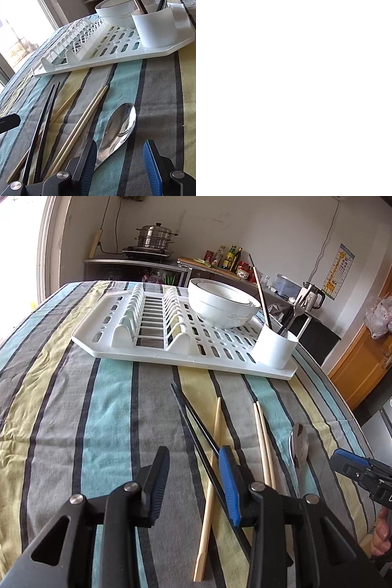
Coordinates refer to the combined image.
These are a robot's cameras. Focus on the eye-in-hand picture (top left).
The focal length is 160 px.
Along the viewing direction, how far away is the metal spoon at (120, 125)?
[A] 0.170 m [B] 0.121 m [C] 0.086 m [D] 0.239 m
A
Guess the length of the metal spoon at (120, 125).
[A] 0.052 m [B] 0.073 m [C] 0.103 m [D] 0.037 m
B
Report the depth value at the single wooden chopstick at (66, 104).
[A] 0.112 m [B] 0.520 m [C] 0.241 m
C
